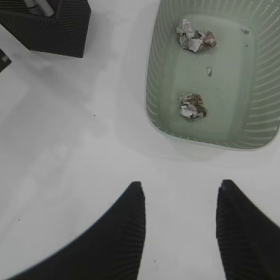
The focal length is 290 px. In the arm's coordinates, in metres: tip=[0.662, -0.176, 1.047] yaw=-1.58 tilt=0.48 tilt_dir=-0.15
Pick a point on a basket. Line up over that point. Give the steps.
Basket: pixel (275, 87)
Where the gripper would land: (162, 157)
Gap right in the picture ≈ 0.135 m
Gap up in the picture ≈ 0.086 m
Picture right, in the arm's axes = (cos(yaw), sin(yaw)) = (cos(-1.58), sin(-1.58)) = (-0.009, -1.000)
Picture up, in the arm's axes = (-sin(yaw), cos(yaw)) = (1.000, -0.009)
Move = gap right · picture right + gap up · picture up = 0.135 · (-0.009, -1.000) + 0.086 · (1.000, -0.009) = (0.085, -0.136) m
Goal = tip + move = (0.662, -0.176) + (0.085, -0.136) = (0.747, -0.312) m
Length of the move = √(0.085² + (-0.136)²) = 0.160 m
Lined up before moving (within 0.02 m)? 0.160 ≥ 0.02, so no
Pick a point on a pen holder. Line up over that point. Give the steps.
Pen holder: pixel (53, 26)
Where the gripper would land: (162, 157)
Gap right in the picture ≈ -0.113 m
Gap up in the picture ≈ 0.142 m
Picture right, in the arm's axes = (cos(yaw), sin(yaw)) = (cos(-1.58), sin(-1.58)) = (-0.009, -1.000)
Picture up, in the arm's axes = (-sin(yaw), cos(yaw)) = (1.000, -0.009)
Move = gap right · picture right + gap up · picture up = -0.113 · (-0.009, -1.000) + 0.142 · (1.000, -0.009) = (0.143, 0.112) m
Goal = tip + move = (0.662, -0.176) + (0.143, 0.112) = (0.805, -0.064) m
Length of the move = √(0.143² + 0.112²) = 0.182 m
Lined up before moving (within 0.02 m)? 0.182 ≥ 0.02, so no
